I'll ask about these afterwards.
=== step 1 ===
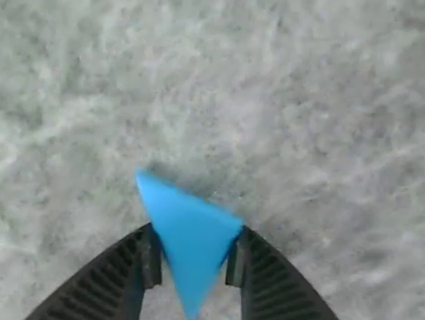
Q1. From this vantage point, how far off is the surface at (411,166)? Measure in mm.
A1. 128 millimeters.

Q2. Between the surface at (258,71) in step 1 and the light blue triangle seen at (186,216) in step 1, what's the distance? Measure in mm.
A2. 46 millimeters.

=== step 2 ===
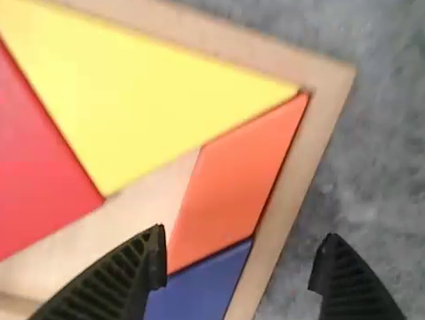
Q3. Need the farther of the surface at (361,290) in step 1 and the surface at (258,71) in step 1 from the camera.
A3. The surface at (361,290) in step 1.

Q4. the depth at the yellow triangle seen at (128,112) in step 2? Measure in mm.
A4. 123 millimeters.

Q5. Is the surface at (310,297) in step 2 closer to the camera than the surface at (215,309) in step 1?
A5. Nope.

